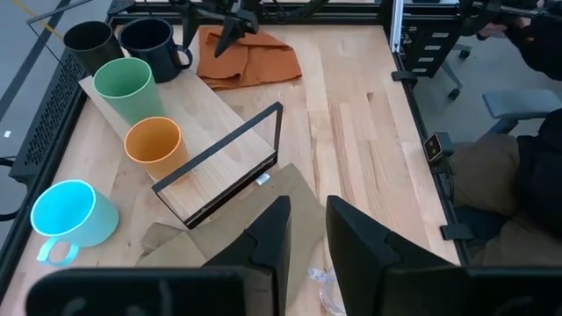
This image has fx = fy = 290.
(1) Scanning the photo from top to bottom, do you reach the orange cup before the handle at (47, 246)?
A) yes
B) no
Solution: A
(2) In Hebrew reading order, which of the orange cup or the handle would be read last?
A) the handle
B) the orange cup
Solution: A
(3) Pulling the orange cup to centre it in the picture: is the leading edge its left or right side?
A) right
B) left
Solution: A
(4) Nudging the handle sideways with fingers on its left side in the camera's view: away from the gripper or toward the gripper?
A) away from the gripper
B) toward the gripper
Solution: B
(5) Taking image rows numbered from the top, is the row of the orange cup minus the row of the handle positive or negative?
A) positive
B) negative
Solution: B
